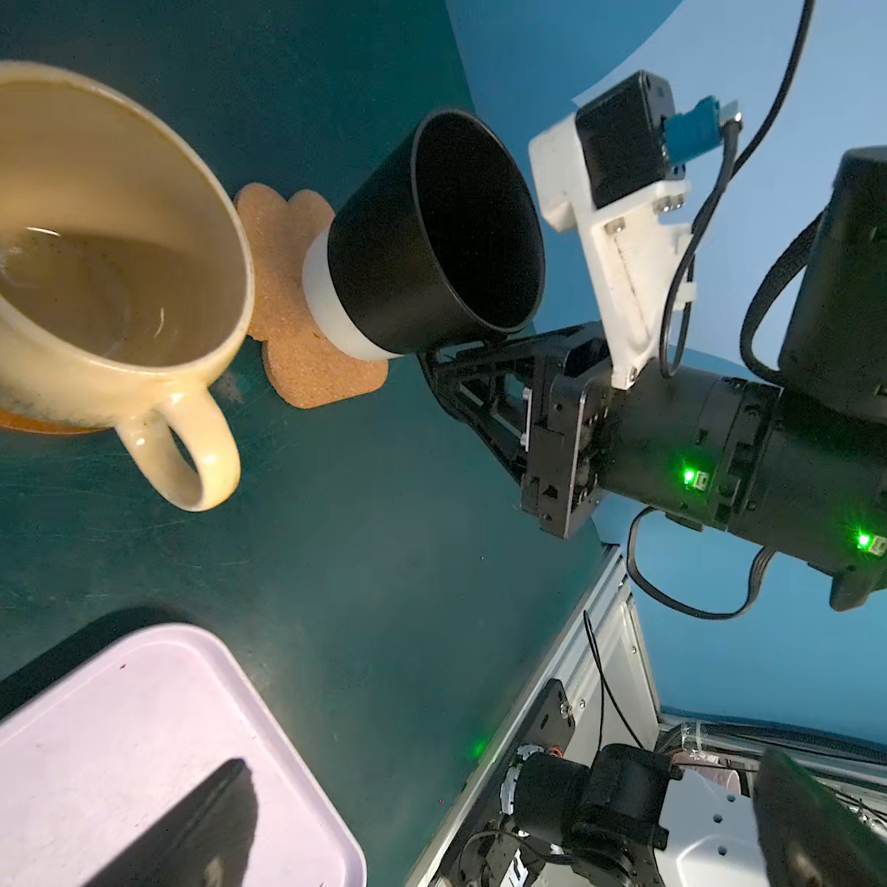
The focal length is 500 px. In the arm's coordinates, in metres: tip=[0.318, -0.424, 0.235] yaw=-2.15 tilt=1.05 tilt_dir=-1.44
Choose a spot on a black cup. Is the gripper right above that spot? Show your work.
Black cup: at (427, 242)
Going straight down, the gripper lands at: (114, 659)
Offset right in the image ≈ 0.055 m
Offset up in the image ≈ 0.161 m
Image right, in the arm's axes = (cos(yaw), sin(yaw)) = (cos(-2.15), sin(-2.15)) = (-0.547, -0.837)
Image up, in the arm's axes = (-sin(yaw), cos(yaw)) = (0.837, -0.547)
Move = offset right × image right + offset up × image up = 0.055 × (-0.547, -0.837) + 0.161 × (0.837, -0.547) = (0.105, -0.134) m
New position = tip + move = (0.318, -0.424) + (0.105, -0.134) = (0.423, -0.558) m
Distance to move = √(0.105² + (-0.134)²) = 0.170 m
Lined up (within 0.02 m)? 0.170 ≥ 0.02, so no
